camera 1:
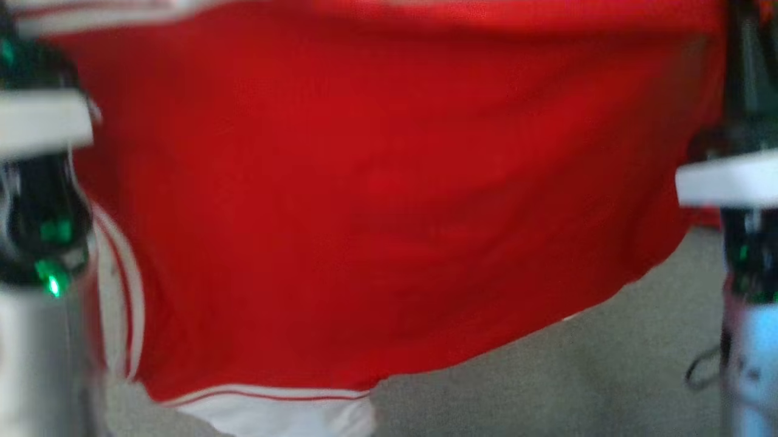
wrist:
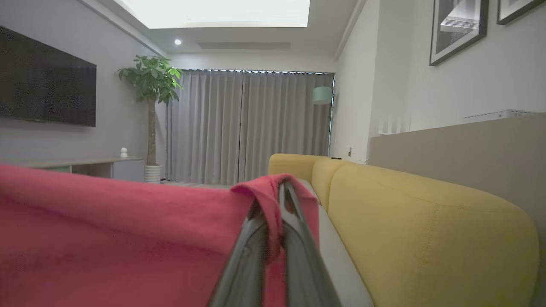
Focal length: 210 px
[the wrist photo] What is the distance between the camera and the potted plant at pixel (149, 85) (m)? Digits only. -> 2.89
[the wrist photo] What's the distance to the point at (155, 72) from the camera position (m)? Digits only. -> 2.81
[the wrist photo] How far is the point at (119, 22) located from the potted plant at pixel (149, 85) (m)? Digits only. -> 0.83
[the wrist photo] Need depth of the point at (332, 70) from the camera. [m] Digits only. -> 3.45
